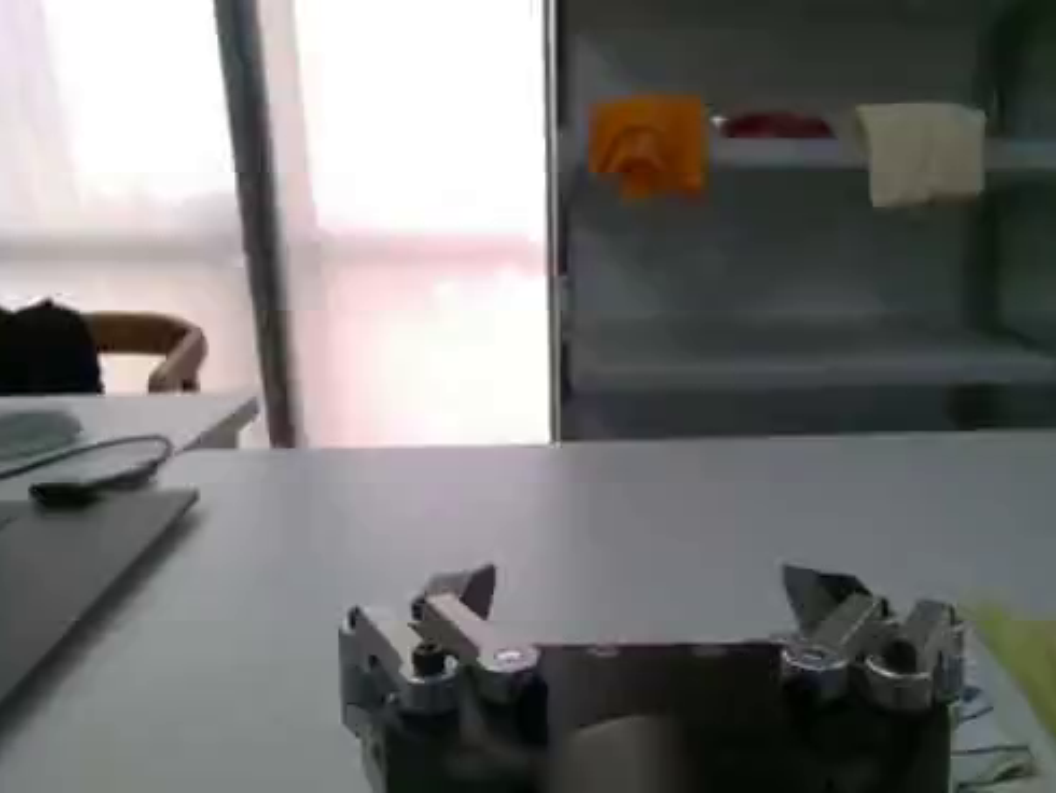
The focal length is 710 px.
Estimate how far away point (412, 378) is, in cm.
177.9
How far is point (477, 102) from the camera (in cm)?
160.0
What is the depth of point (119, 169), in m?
1.627
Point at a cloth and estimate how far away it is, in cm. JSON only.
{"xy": [925, 136], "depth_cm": 113.1}
